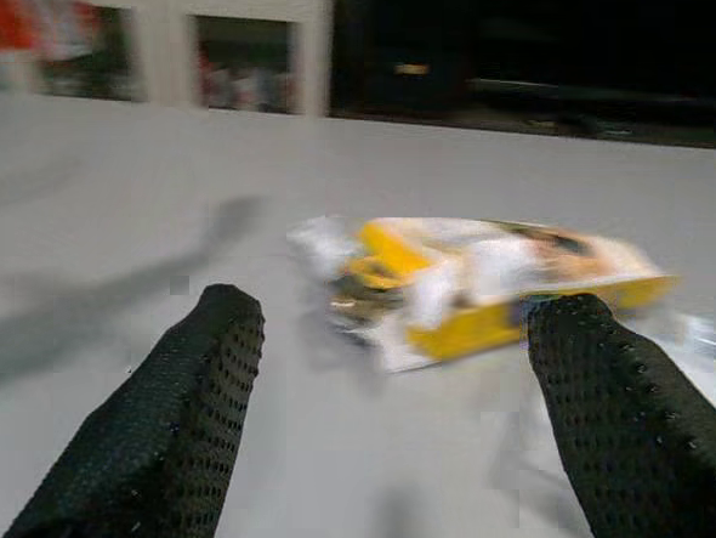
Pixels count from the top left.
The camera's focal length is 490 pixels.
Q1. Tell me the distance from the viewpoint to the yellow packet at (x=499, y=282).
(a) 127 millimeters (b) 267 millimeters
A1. (b) 267 millimeters

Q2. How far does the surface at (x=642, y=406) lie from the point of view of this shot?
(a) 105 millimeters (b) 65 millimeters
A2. (b) 65 millimeters

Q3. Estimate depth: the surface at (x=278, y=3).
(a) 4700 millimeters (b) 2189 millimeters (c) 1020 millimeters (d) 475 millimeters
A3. (c) 1020 millimeters

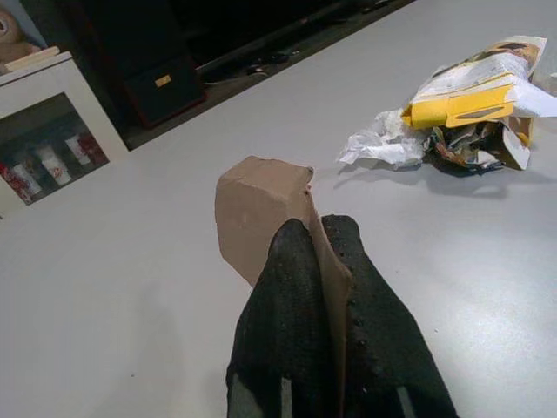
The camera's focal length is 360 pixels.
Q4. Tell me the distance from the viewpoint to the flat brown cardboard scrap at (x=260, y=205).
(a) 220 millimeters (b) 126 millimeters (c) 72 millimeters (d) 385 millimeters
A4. (b) 126 millimeters

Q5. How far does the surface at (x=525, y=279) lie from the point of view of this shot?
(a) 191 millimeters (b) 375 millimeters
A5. (a) 191 millimeters

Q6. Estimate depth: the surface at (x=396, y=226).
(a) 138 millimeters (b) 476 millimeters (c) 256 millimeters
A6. (c) 256 millimeters

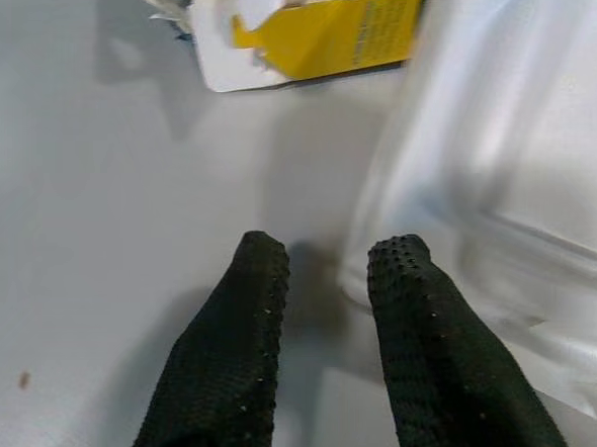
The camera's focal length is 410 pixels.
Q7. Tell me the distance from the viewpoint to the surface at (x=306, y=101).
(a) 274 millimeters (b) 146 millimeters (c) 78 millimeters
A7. (b) 146 millimeters

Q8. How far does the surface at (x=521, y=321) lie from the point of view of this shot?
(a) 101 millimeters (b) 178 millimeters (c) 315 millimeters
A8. (a) 101 millimeters

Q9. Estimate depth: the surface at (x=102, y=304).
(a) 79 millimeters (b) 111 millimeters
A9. (b) 111 millimeters

